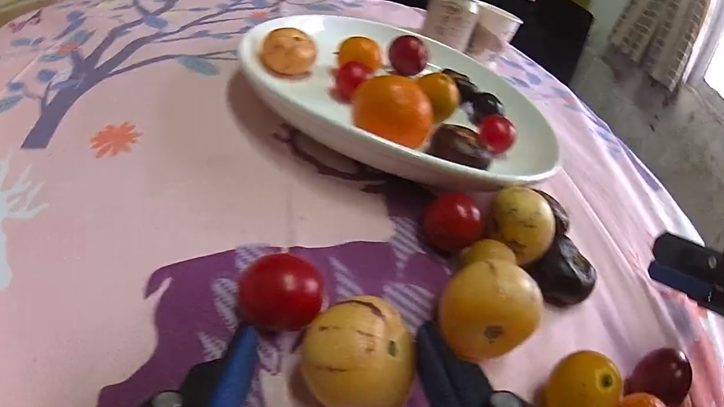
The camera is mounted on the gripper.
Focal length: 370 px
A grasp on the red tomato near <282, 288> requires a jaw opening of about 2.9 cm.
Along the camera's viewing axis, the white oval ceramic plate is 24.2 cm out.
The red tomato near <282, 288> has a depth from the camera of 11.9 cm.
